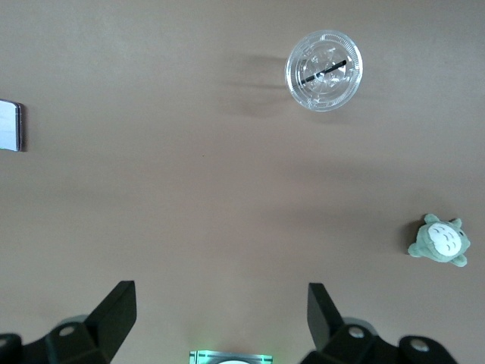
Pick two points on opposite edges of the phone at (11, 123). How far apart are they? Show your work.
Actual size ≈ 8.5 cm
Edges: (11, 101), (11, 150)
Size in pixels = 150 - 101 = 49 px
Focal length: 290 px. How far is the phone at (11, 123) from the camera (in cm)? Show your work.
Depth = focal length × actual size / size in pixels = 290 × 8.5 / 49 = 50.3 cm
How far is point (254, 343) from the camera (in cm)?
65.9
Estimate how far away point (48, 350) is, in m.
0.097
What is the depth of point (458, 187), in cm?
56.5
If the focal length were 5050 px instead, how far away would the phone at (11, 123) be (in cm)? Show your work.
Depth = focal length × actual size / size in pixels = 5050 × 8.5 / 49 = 876.0 cm
